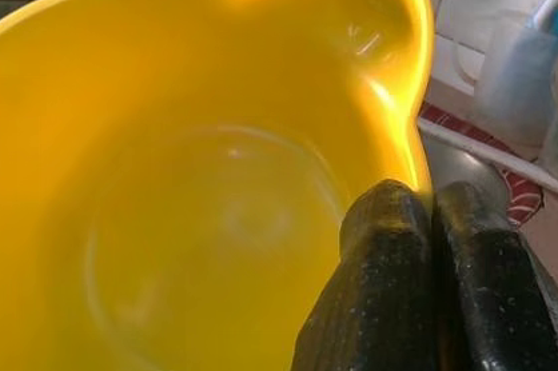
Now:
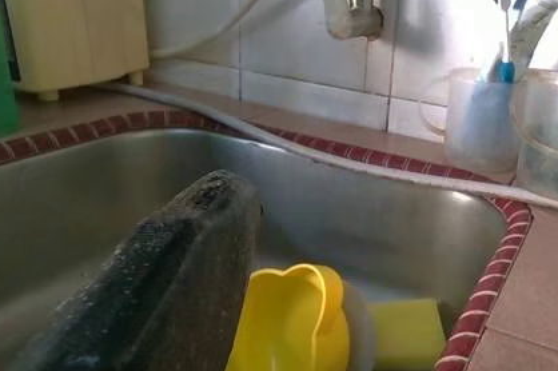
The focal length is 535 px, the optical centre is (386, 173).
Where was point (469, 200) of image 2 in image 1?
[478, 167]
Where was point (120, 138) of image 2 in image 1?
hidden
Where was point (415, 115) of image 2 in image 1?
[450, 57]
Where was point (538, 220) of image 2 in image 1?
[547, 210]
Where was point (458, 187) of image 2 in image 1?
[469, 148]
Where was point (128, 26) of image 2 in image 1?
out of view
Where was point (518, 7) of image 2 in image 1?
out of view
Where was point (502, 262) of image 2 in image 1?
hidden
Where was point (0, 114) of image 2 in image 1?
out of view
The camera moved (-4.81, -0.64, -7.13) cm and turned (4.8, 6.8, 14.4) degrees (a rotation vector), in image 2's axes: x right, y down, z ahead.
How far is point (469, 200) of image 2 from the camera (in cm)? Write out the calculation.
Same point in image 1: (478, 167)
Lens distortion: small
With the camera's turn undone = (478, 167) rotated by (-4.8, -6.8, -14.4) degrees = (416, 197)
Disparity in x = 416 - 469 = -53 px
Pixels from centre = 416 - 386 = 30 px
Depth = (focal length × move right - pixels from centre × move ahead) / disparity = (535 × (-4.81) - 30 × (-7.13)) / (-53) = (-2573.35 - (-213.9)) / (-53) = -2359.45 / (-53) = 44.5 cm
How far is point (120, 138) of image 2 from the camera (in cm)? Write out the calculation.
Same point in image 1: hidden, so can't triangulate
Depth ≈ 52.5 cm
